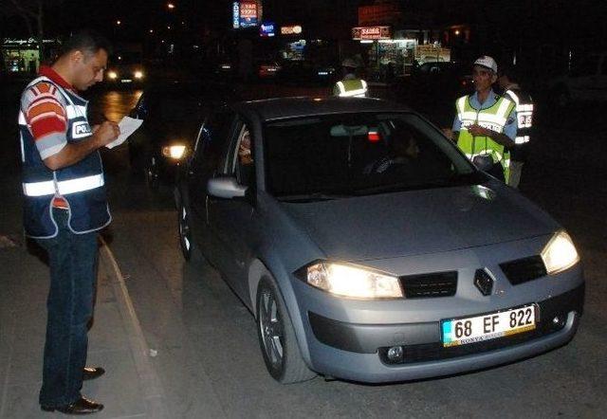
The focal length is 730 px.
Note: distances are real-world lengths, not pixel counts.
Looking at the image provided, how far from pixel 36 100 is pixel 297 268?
154 cm

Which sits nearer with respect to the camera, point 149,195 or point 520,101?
point 520,101

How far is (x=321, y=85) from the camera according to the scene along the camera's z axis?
40906 millimetres

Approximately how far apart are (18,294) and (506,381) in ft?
12.5

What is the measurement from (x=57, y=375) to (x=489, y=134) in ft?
12.3

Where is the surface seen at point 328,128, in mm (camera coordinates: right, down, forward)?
(177, -571, 5121)

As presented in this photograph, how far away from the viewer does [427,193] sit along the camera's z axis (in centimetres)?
458

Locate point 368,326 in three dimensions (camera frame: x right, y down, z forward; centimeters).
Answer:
(32, 58, 361)

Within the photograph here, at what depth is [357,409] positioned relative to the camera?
3965 millimetres

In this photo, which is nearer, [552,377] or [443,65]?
[552,377]

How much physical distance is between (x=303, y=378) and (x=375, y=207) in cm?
109

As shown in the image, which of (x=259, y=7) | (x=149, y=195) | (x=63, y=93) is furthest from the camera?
(x=259, y=7)

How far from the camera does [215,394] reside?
414 cm

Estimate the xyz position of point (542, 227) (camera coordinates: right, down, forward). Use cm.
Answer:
(137, 11, 417)

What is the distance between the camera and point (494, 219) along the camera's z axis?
4.20 m

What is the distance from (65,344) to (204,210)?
230 cm

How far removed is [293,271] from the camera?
3895 mm

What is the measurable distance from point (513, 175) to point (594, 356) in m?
3.28

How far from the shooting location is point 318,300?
3.73 m

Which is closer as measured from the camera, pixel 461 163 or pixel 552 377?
pixel 552 377

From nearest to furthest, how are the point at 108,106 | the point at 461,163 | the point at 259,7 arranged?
the point at 461,163
the point at 108,106
the point at 259,7

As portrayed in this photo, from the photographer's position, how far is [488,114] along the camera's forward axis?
604 centimetres

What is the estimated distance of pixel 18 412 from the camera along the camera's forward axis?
3826 mm
